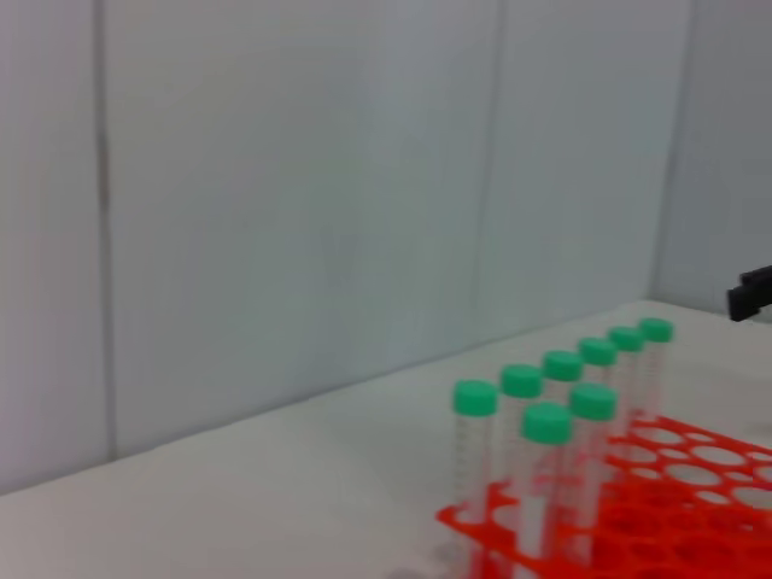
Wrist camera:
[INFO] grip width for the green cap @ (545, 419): 2.0 cm
